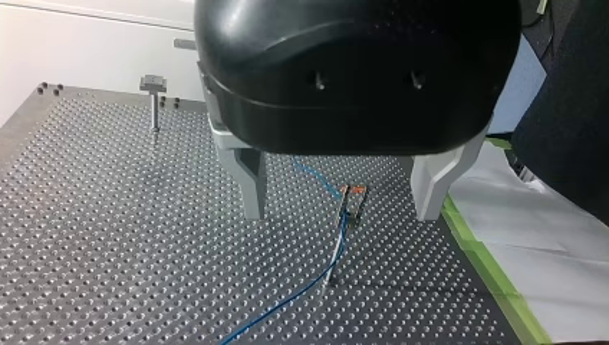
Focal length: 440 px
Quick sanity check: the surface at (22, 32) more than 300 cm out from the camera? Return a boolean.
false
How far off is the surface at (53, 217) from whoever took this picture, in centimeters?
about 61.6 cm
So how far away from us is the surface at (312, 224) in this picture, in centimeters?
about 71.7 cm
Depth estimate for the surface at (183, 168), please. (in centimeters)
about 77.8 cm
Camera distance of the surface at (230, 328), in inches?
about 20.6 in
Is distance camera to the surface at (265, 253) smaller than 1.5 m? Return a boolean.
true
